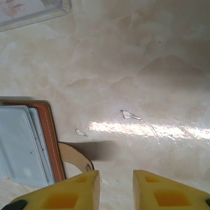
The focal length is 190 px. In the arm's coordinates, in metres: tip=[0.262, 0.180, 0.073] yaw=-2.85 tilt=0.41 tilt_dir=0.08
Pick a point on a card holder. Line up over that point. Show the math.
Card holder: pixel (4, 143)
Going straight down, the gripper lands at: (148, 123)
Error right in the image ≈ -0.149 m
Error up in the image ≈ -0.045 m
Image right, in the arm's axes = (cos(yaw), sin(yaw)) = (cos(-2.85), sin(-2.85)) = (-0.958, -0.287)
Image up, in the arm's axes = (-sin(yaw), cos(yaw)) = (0.287, -0.958)
Move = error right × image right + error up × image up = -0.149 × (-0.958, -0.287) + (-0.045) × (0.287, -0.958) = (0.130, 0.086) m
Goal = tip + move = (0.262, 0.180) + (0.130, 0.086) = (0.392, 0.266) m
Length of the move = √(0.130² + 0.086²) = 0.156 m
Already lined up (within 0.02 m)? 0.156 ≥ 0.02, so no
